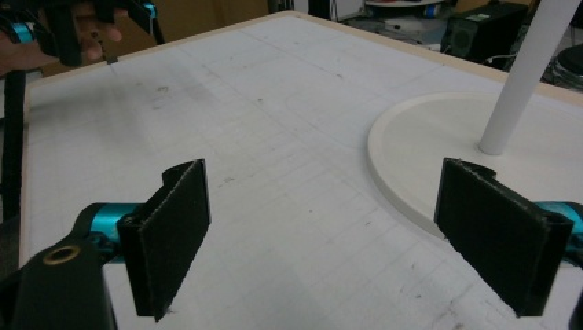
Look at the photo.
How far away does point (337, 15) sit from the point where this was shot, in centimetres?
243.2
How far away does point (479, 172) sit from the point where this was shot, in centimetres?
8.6
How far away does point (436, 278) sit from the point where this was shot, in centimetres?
18.4
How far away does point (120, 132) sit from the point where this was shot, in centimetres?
34.5
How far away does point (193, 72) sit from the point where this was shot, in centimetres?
46.3
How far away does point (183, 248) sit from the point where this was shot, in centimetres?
8.2
